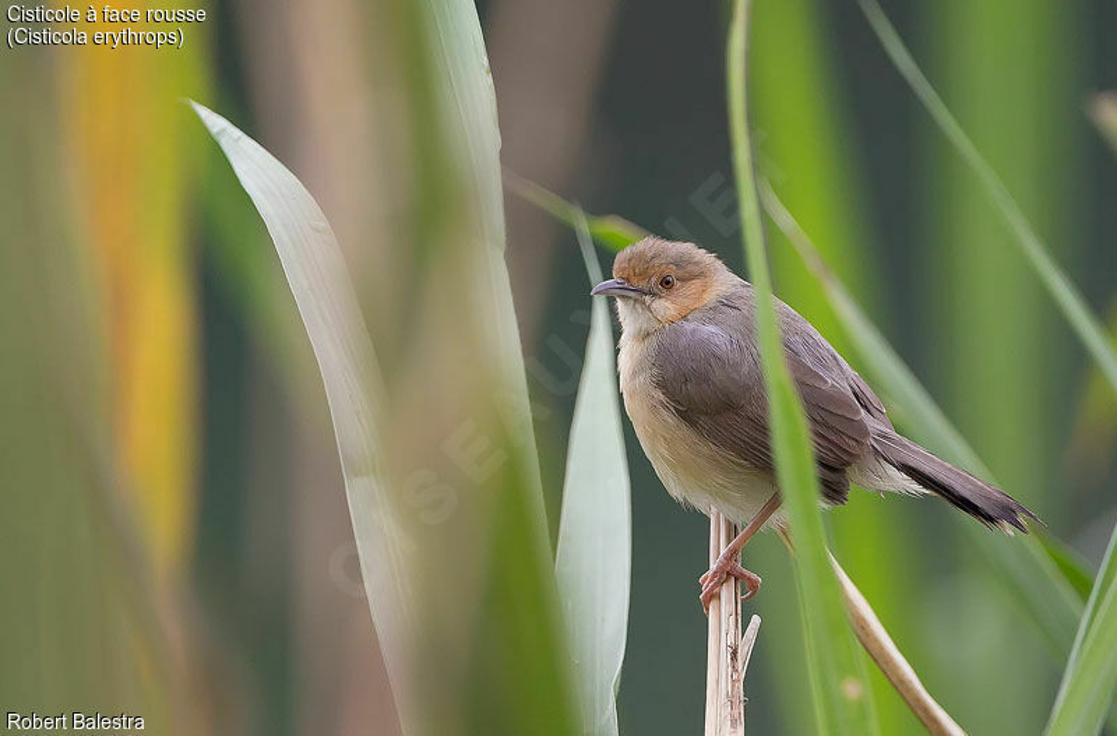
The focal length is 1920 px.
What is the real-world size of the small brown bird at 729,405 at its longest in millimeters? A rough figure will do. 115
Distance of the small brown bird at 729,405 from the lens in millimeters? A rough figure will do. 445
